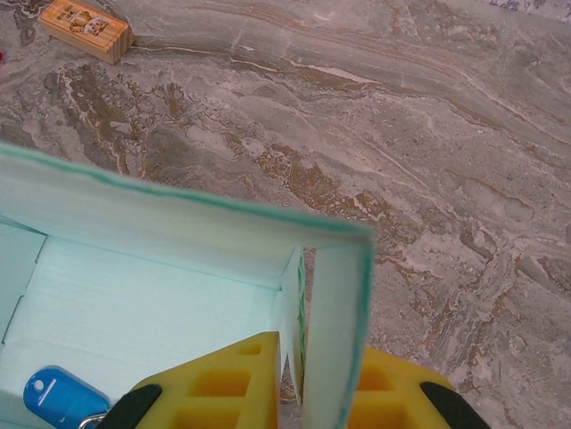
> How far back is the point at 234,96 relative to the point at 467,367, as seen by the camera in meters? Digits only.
0.051
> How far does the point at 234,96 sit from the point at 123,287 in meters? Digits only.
0.152
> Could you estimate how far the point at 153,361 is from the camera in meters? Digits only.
0.196
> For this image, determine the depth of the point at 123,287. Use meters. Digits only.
0.205
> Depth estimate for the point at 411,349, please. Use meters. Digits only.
0.209
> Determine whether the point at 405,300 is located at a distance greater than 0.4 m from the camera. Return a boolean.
false
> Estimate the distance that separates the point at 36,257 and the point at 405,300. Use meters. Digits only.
0.225
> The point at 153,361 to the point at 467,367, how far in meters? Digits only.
0.184
